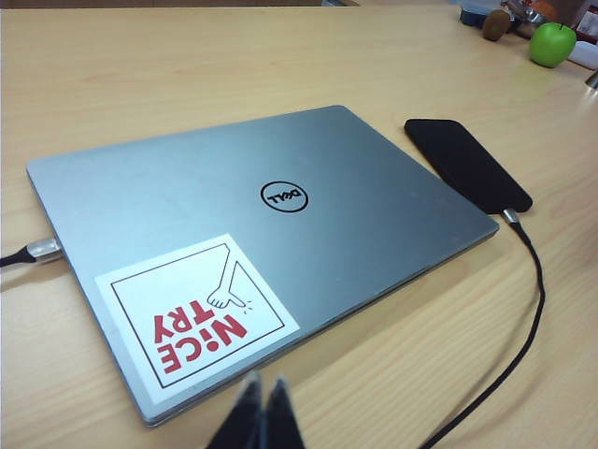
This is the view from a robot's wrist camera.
[request] Flicking between left and right images of a stereo camera here, which would appear to jump less: the red-lettered sticker @ (193,309) or the black phone @ (463,164)?
[reply] the black phone
[request] Which direction of camera yaw, left or right, would take the black phone @ (463,164) farther from the middle of the image?
[reply] left
[request] Which of the image's two halves, right or left, should you print if you want the black phone @ (463,164) in the print?
[reply] right
[request] Which of the laptop @ (219,243) or the black phone @ (463,164) survives longer if the picture is cropped upward from its bottom?
[reply] the black phone
[request] If someone said the black phone @ (463,164) is nearer the camera than the laptop @ (219,243), would they be right or wrong?
[reply] wrong
[request] If a hand at the photo's centre retreats from the red-lettered sticker @ (193,309), does it go left or right?
[reply] right
